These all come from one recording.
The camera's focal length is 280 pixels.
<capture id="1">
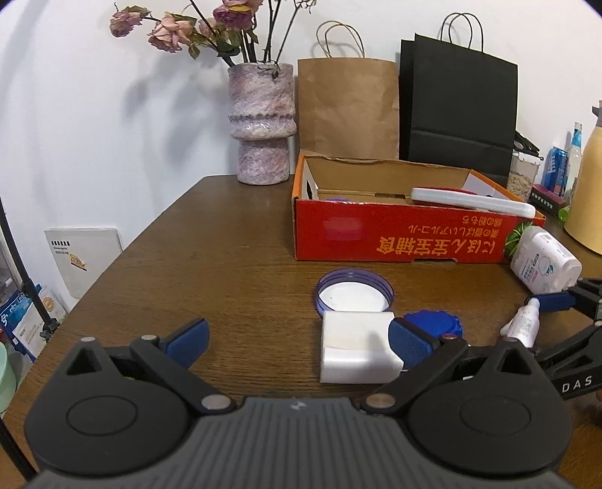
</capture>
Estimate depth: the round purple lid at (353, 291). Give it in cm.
25.1 centimetres

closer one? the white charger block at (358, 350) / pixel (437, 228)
the white charger block at (358, 350)

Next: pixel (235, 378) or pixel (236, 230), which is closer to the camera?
pixel (235, 378)

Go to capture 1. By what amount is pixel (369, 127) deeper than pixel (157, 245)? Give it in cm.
16.4 centimetres

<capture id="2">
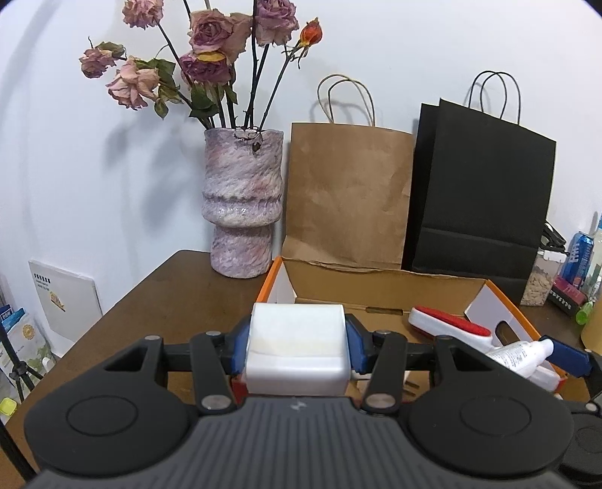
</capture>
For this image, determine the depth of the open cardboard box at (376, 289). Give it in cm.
38.7 centimetres

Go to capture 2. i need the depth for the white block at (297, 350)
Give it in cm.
11.3 centimetres

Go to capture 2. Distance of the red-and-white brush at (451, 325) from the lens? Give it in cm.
28.2 centimetres

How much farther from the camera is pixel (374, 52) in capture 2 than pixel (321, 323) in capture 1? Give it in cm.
17.0 centimetres

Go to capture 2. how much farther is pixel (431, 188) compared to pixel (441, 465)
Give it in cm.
33.2 centimetres

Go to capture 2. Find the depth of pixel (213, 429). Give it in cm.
4.9 centimetres

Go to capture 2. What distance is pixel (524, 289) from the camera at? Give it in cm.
39.5 centimetres

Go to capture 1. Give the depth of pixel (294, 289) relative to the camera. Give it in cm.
25.9 centimetres

